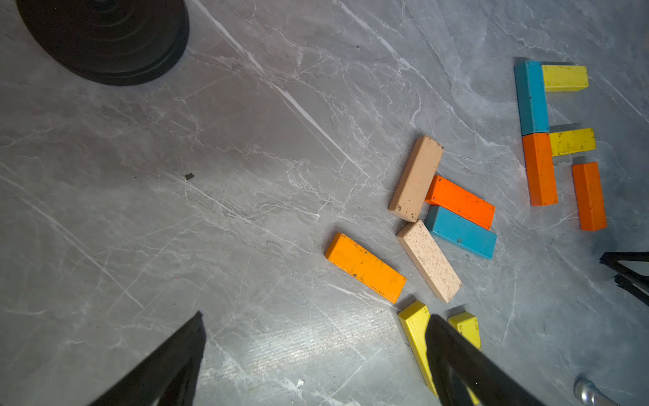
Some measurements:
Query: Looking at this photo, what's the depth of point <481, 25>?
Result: ~29.8 centimeters
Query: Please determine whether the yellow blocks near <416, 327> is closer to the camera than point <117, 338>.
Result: no
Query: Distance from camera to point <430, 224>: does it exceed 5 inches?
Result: yes
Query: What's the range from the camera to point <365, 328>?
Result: ~23.7 centimeters
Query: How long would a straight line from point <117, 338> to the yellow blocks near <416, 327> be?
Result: ~27.1 centimeters
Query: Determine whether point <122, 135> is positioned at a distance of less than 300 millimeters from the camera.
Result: yes
